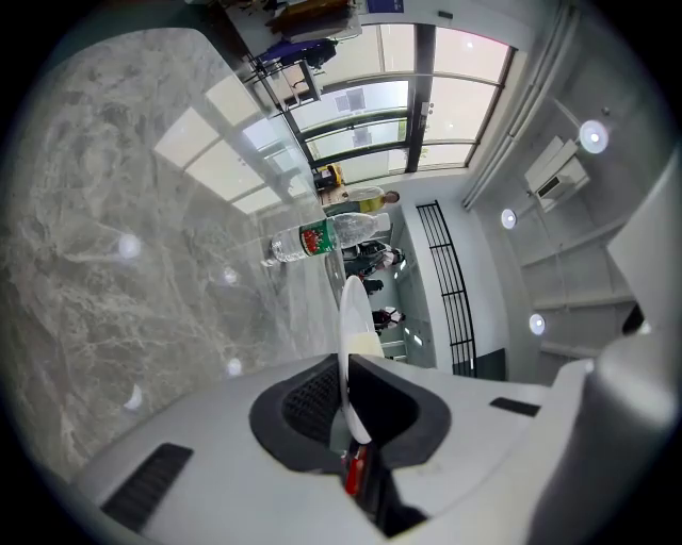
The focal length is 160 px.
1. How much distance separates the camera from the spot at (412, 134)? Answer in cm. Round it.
Depth: 280 centimetres.
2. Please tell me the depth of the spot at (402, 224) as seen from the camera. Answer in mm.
I'd estimate 5876 millimetres.
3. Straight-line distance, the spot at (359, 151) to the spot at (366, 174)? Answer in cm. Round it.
Straight line: 79 centimetres.
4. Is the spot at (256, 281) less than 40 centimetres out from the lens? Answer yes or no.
Yes.
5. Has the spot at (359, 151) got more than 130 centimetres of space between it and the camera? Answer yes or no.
Yes.
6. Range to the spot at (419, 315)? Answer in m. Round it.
Close to 5.10 metres.
